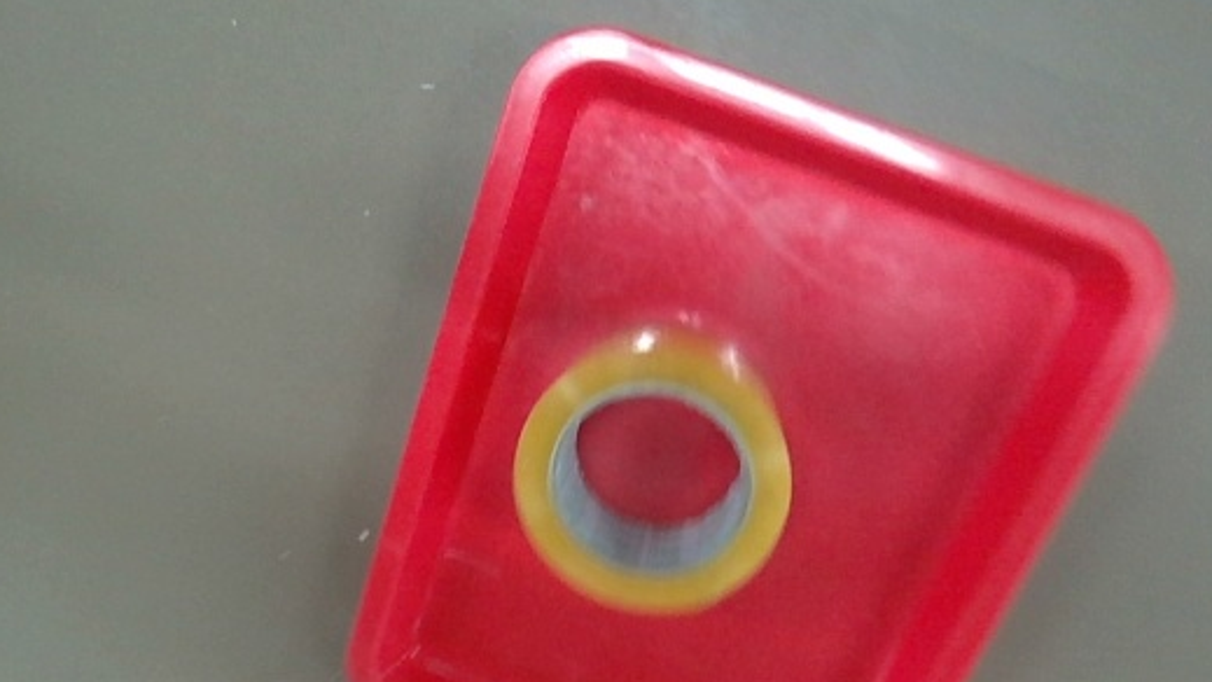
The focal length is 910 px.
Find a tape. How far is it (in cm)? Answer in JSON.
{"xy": [629, 564], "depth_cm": 38.8}
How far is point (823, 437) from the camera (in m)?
0.40
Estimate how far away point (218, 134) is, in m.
0.40
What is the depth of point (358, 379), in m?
0.42
